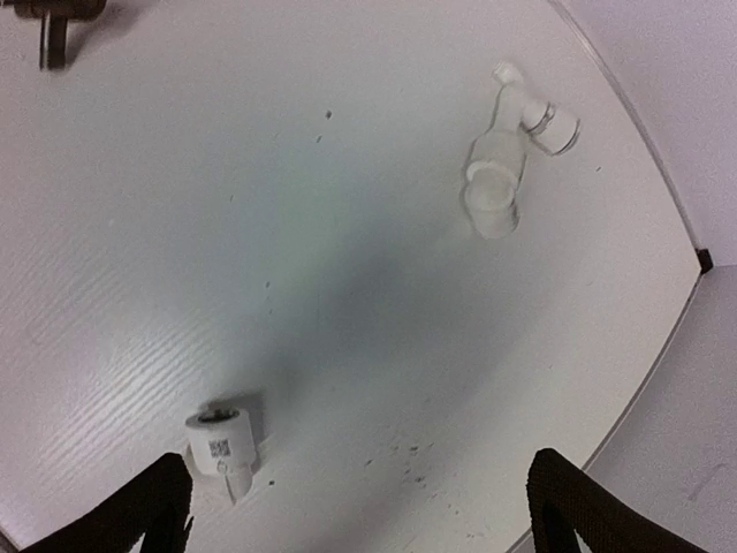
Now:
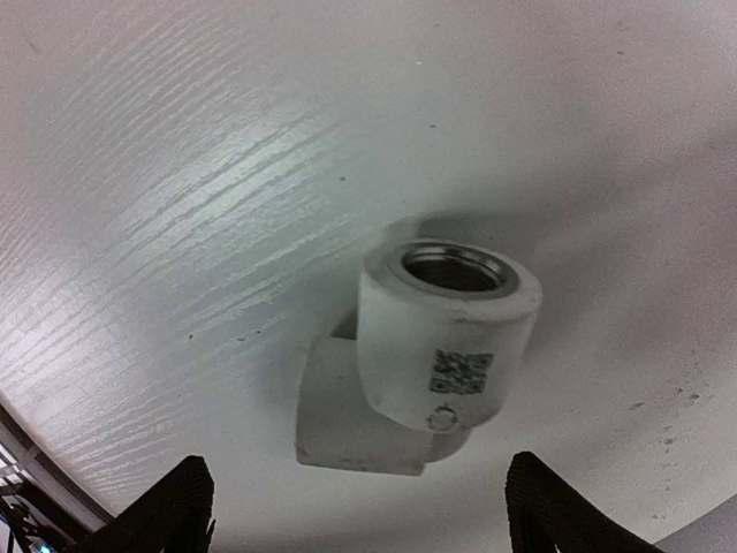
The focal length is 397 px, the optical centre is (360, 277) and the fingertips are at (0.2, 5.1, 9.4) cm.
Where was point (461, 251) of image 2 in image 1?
[220, 409]
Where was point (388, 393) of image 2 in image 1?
[203, 464]
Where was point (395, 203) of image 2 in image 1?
[193, 397]
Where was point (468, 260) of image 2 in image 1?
[223, 412]
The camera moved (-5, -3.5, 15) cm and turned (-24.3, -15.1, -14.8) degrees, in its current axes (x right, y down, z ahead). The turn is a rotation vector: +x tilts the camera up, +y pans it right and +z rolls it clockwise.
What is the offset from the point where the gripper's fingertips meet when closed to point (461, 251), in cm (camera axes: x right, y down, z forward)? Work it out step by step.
In image 1: (220, 409)
Lens distortion: too large to triangulate
Depth ~ 9.0 cm
Right of the camera = (x - centre x) * depth / focal length = (461 - 360) * 9.0 / 397 = 2.3 cm
Down from the camera = (y - centre y) * depth / focal length = (251 - 277) * 9.0 / 397 = -0.6 cm
From the fingertips = (right, down, depth) - fingertips = (2.3, -0.6, 9.0) - (0.2, 5.1, 9.4) = (2.1, -5.7, -0.4) cm
Between the fingers? no
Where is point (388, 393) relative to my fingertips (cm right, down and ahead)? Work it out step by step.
In image 1: (203, 464)
Lens distortion: too large to triangulate
Depth ~ 8.0 cm
Right of the camera = (x - centre x) * depth / focal length = (388 - 360) * 8.0 / 397 = 0.6 cm
Down from the camera = (y - centre y) * depth / focal length = (393 - 277) * 8.0 / 397 = 2.3 cm
From the fingertips = (right, down, depth) - fingertips = (0.6, 2.3, 8.0) - (0.2, 5.1, 9.4) = (0.4, -2.8, -1.4) cm
Between the fingers? no
